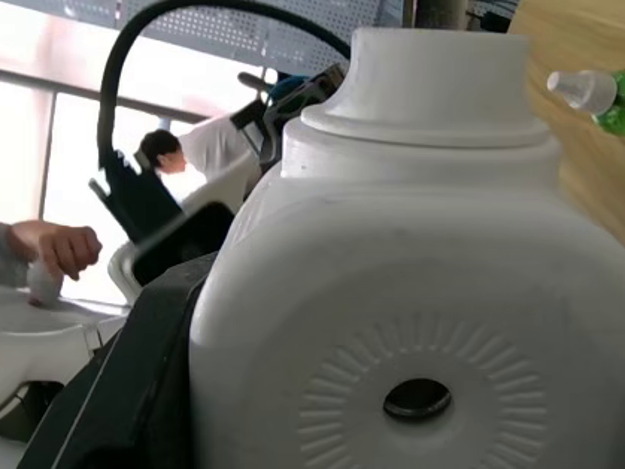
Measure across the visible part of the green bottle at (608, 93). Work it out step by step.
True size ~ 4.0 cm
Edges: (602, 129), (612, 73)
Apparent size = sqrt((612 - 602)**2 + (129 - 73)**2) = 57 px
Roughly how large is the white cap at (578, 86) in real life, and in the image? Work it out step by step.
True size ~ 4.4 cm
Edges: (550, 77), (613, 98)
Apparent size = sqrt((613 - 550)**2 + (98 - 77)**2) = 66 px
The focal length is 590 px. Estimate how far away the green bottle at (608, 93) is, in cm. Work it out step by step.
Depth = focal length * true size / apparent size = 590 * 4.0 / 57 = 41.4 cm
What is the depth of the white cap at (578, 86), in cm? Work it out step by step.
Depth = focal length * true size / apparent size = 590 * 4.4 / 66 = 39.3 cm
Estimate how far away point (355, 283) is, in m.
0.063
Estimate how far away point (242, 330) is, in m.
0.063
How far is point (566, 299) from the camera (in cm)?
6.4
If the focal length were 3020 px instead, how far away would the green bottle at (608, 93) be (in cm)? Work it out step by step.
Depth = focal length * true size / apparent size = 3020 * 4.0 / 57 = 211.9 cm
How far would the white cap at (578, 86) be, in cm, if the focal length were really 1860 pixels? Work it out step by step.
Depth = focal length * true size / apparent size = 1860 * 4.4 / 66 = 124.0 cm
